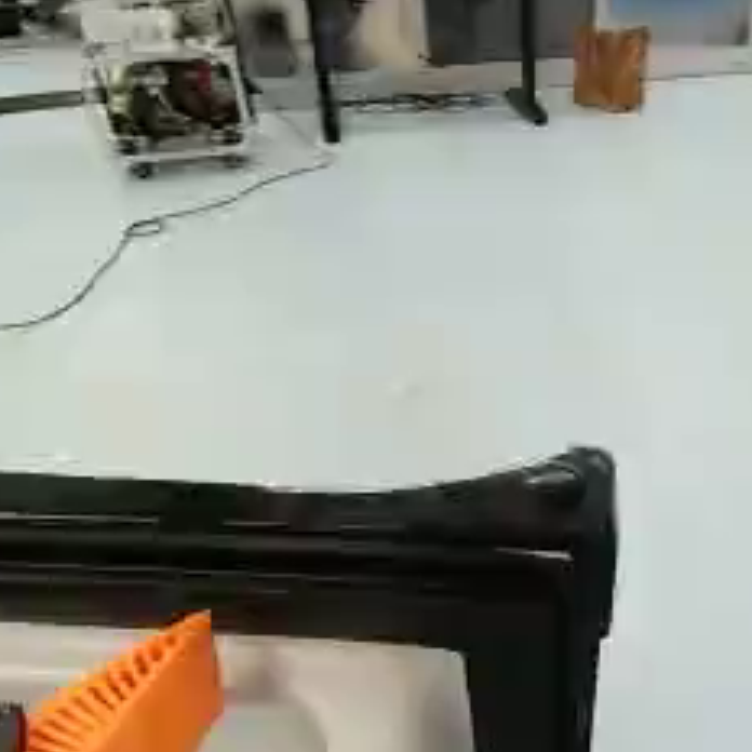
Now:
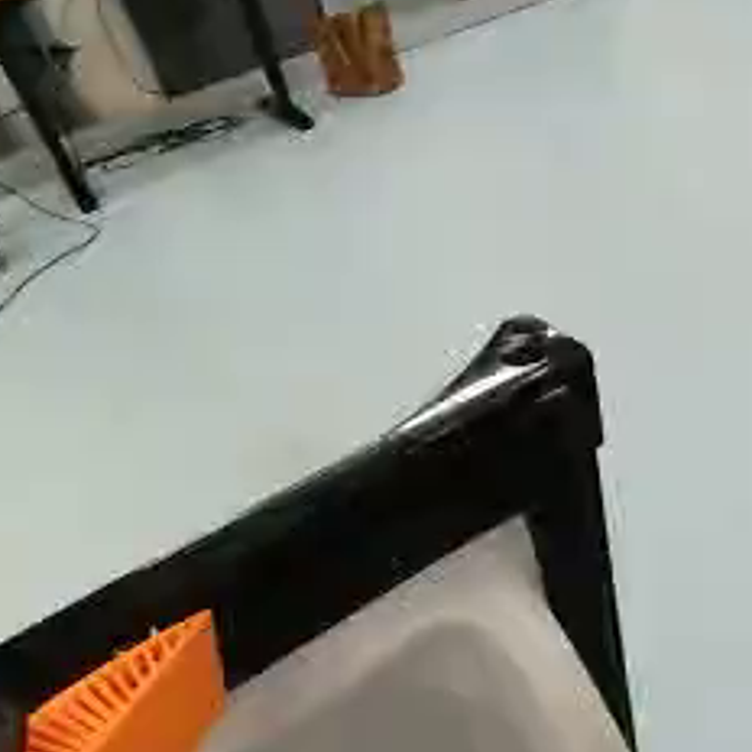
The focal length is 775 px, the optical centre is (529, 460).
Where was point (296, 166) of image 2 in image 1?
[519, 156]
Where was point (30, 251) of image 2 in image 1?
[272, 161]
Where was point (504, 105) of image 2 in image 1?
[727, 152]
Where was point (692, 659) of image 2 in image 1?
[693, 692]
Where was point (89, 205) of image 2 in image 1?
[332, 137]
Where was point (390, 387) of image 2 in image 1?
[522, 367]
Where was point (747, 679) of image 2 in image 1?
[737, 729]
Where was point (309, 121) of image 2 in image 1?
[544, 119]
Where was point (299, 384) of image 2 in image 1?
[446, 339]
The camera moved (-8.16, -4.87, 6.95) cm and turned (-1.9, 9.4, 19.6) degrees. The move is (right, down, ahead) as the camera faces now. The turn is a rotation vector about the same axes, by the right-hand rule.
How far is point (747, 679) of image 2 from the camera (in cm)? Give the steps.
Match in image 1: (737, 729)
Lens distortion: small
With the camera's turn undone = (737, 729) rotated by (1.9, -9.4, -19.6) degrees = (676, 631)
Parallax in x = 676 - 747 = -71 px
Pixels from centre = 676 - 529 = 147 px
Depth = (focal length * move right - pixels from centre * move ahead) / parallax = (775 * (-8.16) - 147 * 6.95) / (-71) = (-6324 - 1021.65) / (-71) = -7345.65 / (-71) = 103.5 cm
